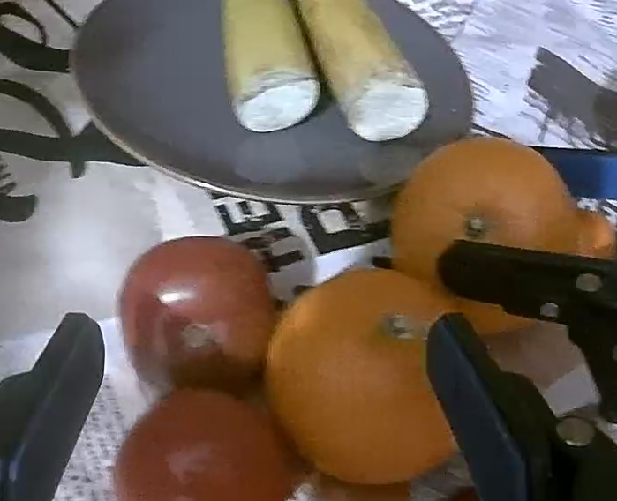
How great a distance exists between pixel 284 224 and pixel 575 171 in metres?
0.115

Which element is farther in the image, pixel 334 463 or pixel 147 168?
pixel 147 168

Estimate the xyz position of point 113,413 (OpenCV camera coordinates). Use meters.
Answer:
(-0.060, 0.053, 0.158)

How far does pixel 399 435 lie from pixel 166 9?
0.795ft

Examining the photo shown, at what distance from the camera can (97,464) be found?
0.146m

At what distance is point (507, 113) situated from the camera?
0.915 feet

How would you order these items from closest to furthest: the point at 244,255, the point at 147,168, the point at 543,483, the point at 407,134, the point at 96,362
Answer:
the point at 543,483 < the point at 96,362 < the point at 244,255 < the point at 147,168 < the point at 407,134

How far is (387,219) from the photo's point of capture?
22.3 centimetres

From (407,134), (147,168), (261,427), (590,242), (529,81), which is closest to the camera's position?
(261,427)

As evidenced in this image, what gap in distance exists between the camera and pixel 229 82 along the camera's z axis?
225mm

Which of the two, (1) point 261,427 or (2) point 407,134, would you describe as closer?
(1) point 261,427

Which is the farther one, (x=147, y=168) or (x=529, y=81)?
(x=529, y=81)

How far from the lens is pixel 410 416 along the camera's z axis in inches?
5.24

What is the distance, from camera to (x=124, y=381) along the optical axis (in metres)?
0.166

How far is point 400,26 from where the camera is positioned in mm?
288

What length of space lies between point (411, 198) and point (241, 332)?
0.073 metres

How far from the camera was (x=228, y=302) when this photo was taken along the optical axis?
145 millimetres

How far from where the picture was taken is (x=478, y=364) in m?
0.096

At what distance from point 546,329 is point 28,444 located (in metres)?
0.185

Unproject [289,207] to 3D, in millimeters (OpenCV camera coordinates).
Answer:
(-8, -17, 216)

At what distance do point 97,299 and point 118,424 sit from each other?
47mm

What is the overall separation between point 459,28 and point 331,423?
296 mm

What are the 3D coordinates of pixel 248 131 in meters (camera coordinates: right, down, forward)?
(-0.026, -0.051, 0.228)
